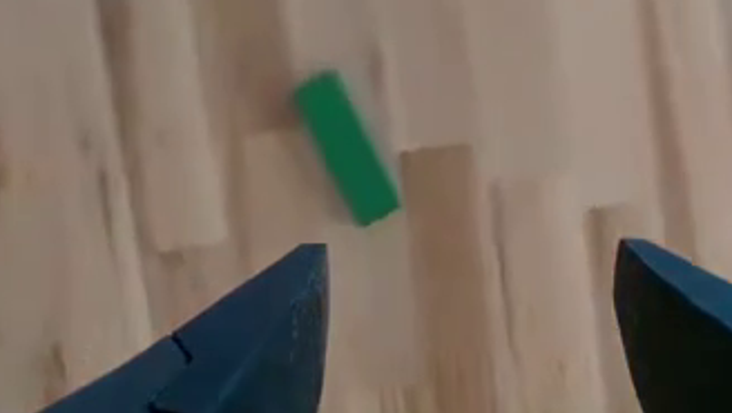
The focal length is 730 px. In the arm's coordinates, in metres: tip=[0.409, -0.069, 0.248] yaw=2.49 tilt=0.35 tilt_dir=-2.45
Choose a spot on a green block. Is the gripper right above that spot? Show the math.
Green block: pixel (360, 175)
Spot straight below the gripper: (392, 176)
Gap right in the image ≈ -0.016 m
Gap up in the image ≈ 0.001 m
Image right, in the arm's axes = (cos(yaw), sin(yaw)) = (cos(2.49), sin(2.49)) = (-0.795, 0.606)
Image up, in the arm's axes = (-sin(yaw), cos(yaw)) = (-0.606, -0.795)
Move = gap right * image right + gap up * image up = -0.016 * (-0.795, 0.606) + 0.001 * (-0.606, -0.795) = (0.012, -0.010) m
Goal = tip + move = (0.409, -0.069) + (0.012, -0.010) = (0.421, -0.079) m
Length of the move = sqrt(0.012^2 + (-0.010)^2) = 0.016 m
Lined up (within 0.02 m)? 0.016 < 0.02, so yes
